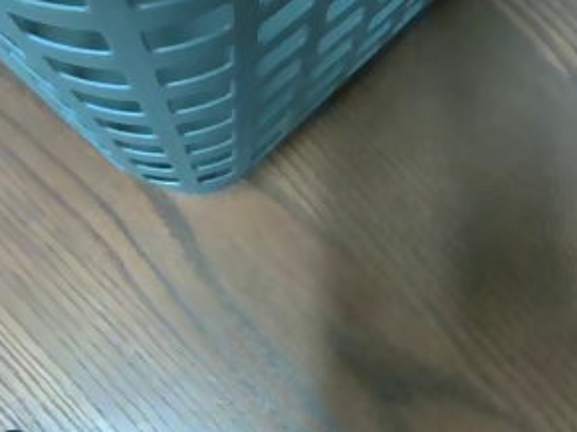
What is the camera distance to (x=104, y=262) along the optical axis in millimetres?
346

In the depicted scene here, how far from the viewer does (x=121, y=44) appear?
179 mm

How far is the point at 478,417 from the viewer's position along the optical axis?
1.060 ft

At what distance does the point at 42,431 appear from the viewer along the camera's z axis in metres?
0.319

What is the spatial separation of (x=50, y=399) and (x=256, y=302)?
0.111 meters

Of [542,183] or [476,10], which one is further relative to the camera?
[476,10]

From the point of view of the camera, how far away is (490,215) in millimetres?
359

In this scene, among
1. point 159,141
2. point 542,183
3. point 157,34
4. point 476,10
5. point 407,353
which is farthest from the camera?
point 476,10

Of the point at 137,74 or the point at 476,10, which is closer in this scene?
the point at 137,74

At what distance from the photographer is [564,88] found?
386 mm

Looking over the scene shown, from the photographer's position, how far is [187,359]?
331 mm

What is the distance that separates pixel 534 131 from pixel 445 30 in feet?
0.275

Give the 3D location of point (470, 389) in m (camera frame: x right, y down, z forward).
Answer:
(0.096, 0.091, 0.328)

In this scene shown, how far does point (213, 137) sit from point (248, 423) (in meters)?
0.145

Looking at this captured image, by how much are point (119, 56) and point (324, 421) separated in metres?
0.212

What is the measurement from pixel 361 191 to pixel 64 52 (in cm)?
20.2

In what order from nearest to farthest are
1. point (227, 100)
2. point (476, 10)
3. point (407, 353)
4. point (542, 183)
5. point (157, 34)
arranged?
point (157, 34) < point (227, 100) < point (407, 353) < point (542, 183) < point (476, 10)

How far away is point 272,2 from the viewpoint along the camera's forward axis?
0.641ft

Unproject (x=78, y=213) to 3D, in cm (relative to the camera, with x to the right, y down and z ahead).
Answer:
(-11.1, -0.1, 35.4)

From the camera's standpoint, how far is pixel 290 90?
285mm

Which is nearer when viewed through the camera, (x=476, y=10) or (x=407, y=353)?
(x=407, y=353)

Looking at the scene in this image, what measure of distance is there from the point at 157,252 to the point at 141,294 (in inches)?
0.92

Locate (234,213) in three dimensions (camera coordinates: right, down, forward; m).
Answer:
(-0.028, -0.001, 0.356)
